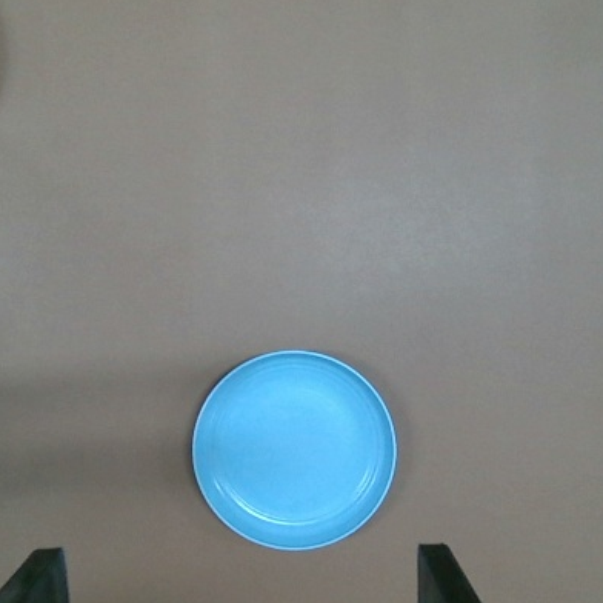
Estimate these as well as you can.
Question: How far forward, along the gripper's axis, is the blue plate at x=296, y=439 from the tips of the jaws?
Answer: Approx. 42.0 cm.

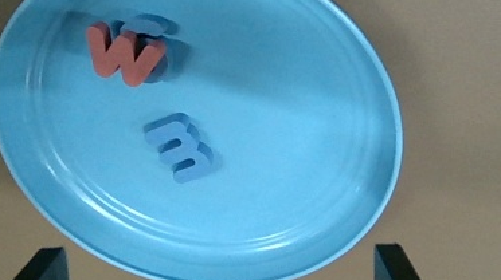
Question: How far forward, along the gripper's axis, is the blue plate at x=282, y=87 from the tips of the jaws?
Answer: Approx. 8.8 cm.

